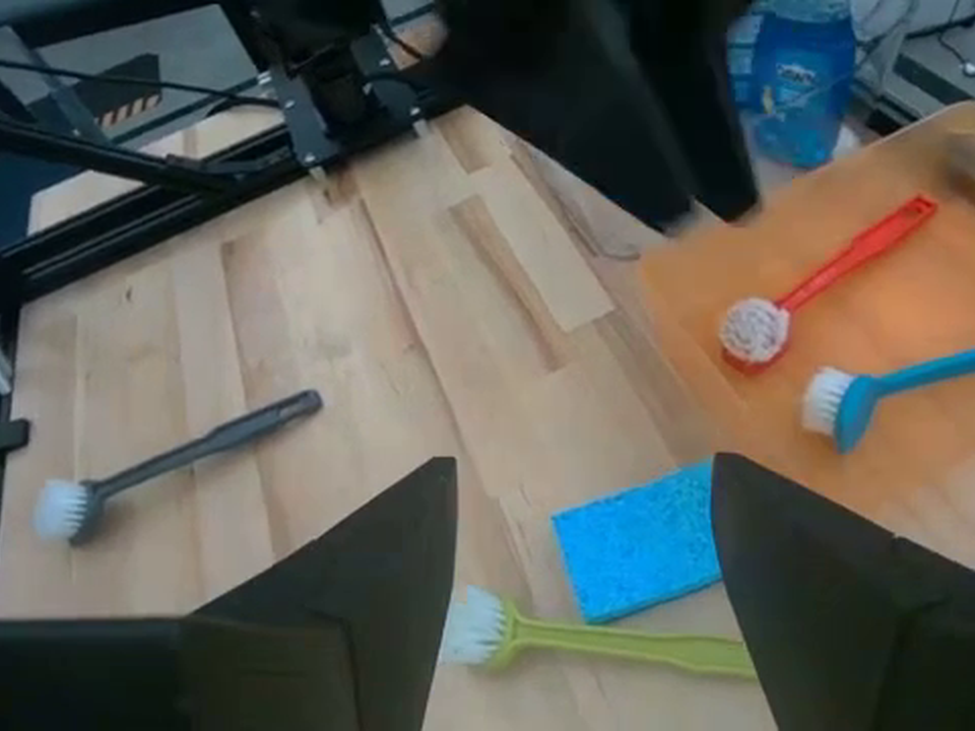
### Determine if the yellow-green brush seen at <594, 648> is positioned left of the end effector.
No.

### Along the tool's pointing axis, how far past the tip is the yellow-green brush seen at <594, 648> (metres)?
0.161 m more.

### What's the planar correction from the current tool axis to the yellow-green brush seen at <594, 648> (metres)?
Shift 0.023 m to the right and 0.188 m down.

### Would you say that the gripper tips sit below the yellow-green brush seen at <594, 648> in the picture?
No.

